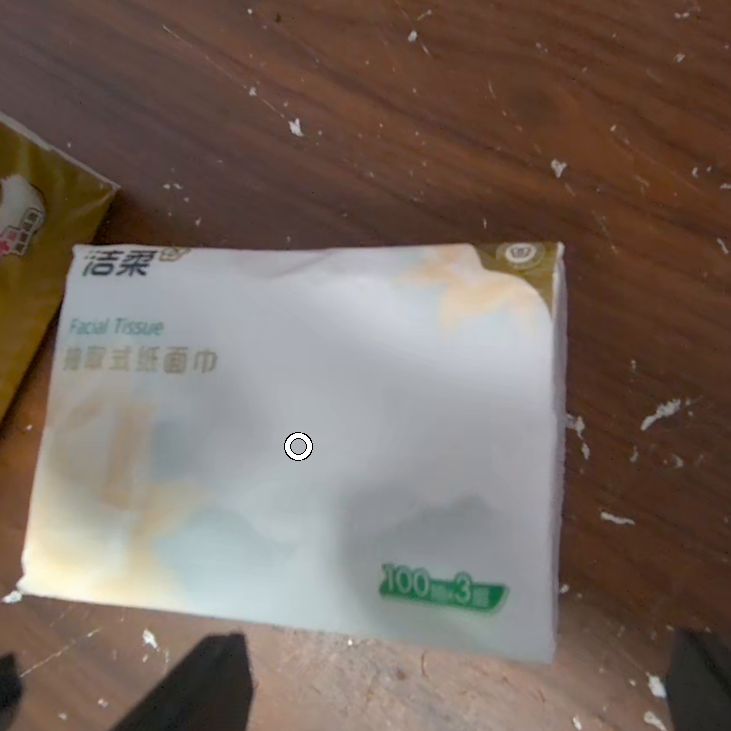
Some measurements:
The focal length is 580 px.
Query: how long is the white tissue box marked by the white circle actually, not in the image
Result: 5 in
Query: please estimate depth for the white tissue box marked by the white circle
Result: 5 in
